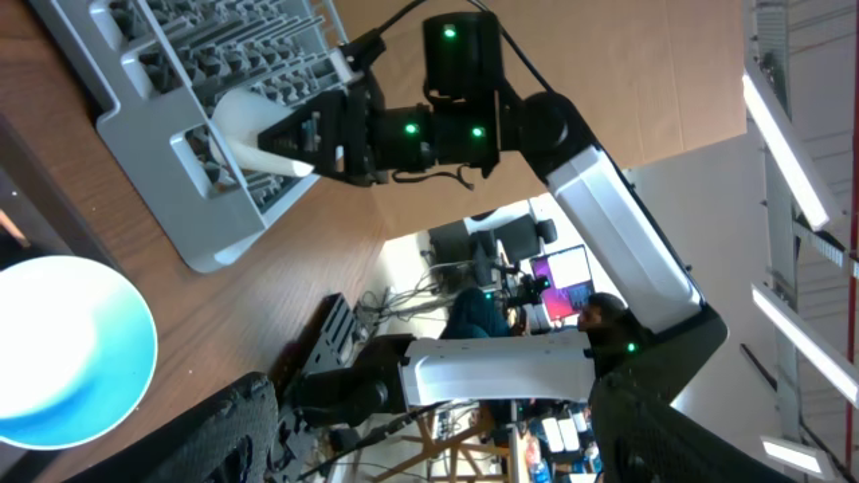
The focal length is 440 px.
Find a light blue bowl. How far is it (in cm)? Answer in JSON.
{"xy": [78, 340], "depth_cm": 31.7}
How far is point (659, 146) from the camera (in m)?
0.874
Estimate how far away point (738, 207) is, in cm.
337.4
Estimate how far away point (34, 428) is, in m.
0.273
